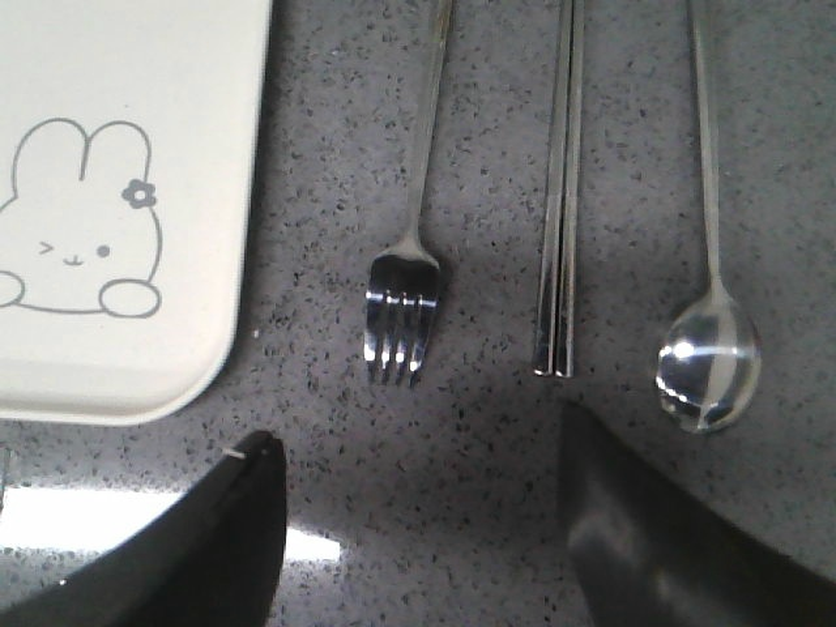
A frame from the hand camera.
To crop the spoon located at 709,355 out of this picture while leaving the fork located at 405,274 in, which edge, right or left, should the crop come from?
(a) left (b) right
b
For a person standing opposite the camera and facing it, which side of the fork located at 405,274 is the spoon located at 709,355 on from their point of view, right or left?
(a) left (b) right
a
